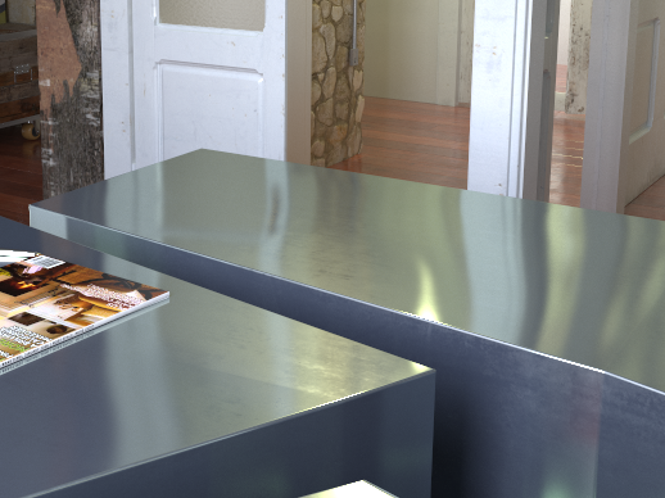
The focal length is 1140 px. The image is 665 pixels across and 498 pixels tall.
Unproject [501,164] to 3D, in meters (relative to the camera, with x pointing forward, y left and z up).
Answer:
(2.71, -0.39, 0.20)

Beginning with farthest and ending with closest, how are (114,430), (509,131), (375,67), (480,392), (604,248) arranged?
1. (375,67)
2. (509,131)
3. (604,248)
4. (480,392)
5. (114,430)

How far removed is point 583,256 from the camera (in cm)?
149

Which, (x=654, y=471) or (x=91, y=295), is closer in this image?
(x=654, y=471)

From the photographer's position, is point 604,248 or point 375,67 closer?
point 604,248

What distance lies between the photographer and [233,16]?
2.99m

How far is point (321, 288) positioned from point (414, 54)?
465 cm

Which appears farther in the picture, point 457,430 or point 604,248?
point 604,248

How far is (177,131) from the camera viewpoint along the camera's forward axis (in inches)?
125

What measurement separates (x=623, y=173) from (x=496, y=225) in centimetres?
239

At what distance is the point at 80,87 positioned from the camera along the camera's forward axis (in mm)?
3327

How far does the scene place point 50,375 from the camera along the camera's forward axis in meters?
1.10

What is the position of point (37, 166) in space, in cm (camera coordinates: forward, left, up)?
(449, 119, 33)

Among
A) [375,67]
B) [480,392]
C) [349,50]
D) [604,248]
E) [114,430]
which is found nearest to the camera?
[114,430]

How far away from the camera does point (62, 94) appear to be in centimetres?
337

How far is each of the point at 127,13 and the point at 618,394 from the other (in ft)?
7.56

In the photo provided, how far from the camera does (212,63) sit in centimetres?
305

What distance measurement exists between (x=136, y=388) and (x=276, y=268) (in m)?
0.37

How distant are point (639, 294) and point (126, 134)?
2.15 m

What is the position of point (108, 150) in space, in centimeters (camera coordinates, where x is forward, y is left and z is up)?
(330, 66, 29)

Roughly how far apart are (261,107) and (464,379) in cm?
187

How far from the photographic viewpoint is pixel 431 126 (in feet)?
17.5

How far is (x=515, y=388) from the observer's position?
122 centimetres
